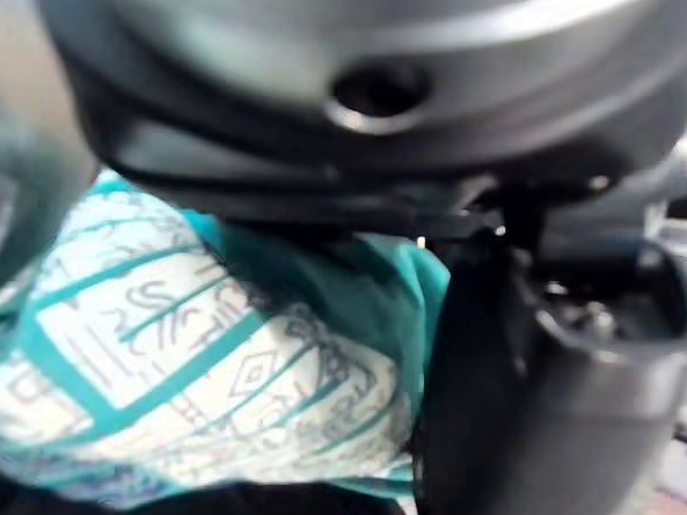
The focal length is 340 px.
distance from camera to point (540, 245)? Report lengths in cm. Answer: It's 5.9 centimetres away.
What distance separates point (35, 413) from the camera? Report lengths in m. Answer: Estimated at 0.061 metres.
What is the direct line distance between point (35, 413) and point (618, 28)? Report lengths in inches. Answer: Looks like 4.1 inches.
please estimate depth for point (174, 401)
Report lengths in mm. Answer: The depth is 66 millimetres.
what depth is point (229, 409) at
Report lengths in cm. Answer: It's roughly 6.9 centimetres from the lens.
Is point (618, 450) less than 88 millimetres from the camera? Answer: yes
